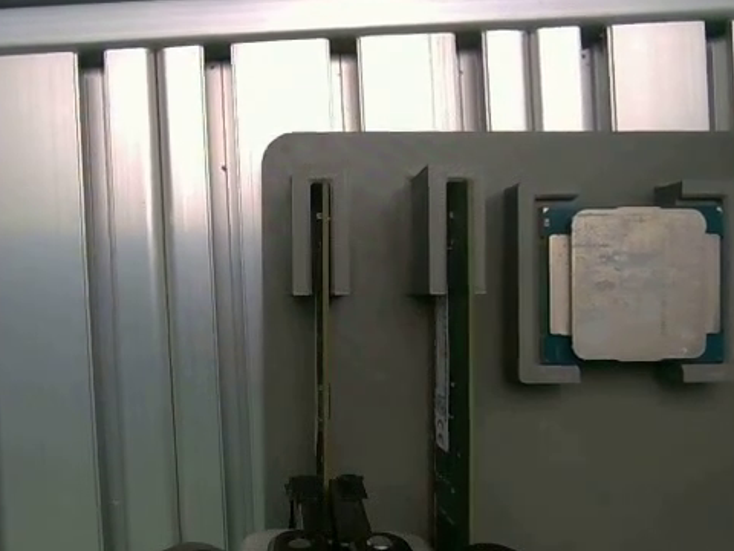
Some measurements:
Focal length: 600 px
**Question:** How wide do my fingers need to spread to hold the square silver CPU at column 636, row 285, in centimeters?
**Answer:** 4.2 cm

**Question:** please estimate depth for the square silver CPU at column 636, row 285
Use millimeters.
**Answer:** 166 mm

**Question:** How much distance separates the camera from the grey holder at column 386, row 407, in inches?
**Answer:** 7.1 in

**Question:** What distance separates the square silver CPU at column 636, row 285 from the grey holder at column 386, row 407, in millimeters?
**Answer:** 78 mm

